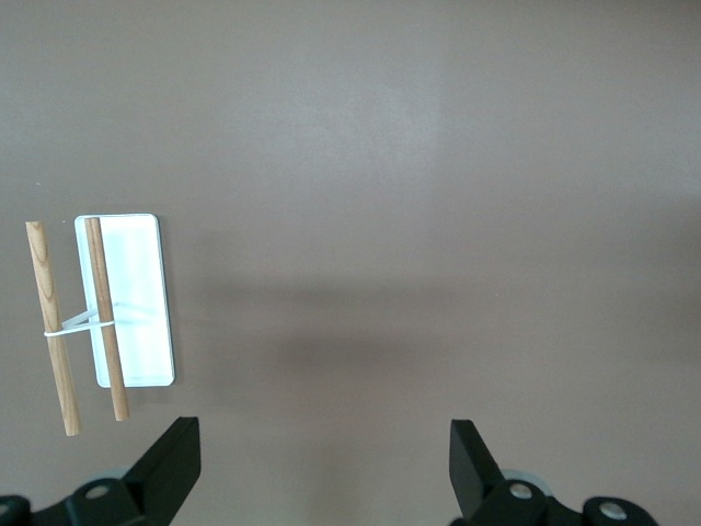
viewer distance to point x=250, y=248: 0.566 meters
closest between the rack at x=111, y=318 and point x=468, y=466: Point x=468, y=466
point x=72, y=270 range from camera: 0.568 meters
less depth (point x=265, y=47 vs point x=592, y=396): Point x=265, y=47
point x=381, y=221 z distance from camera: 0.563 meters
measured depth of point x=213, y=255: 0.568 meters
